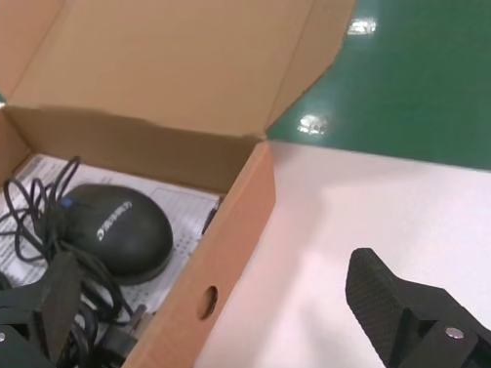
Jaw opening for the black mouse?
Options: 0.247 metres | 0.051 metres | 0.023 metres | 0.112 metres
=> 0.051 metres
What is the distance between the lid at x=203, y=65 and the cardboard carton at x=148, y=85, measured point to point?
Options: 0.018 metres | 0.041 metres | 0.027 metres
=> 0.041 metres
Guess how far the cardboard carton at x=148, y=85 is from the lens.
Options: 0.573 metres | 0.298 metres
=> 0.298 metres
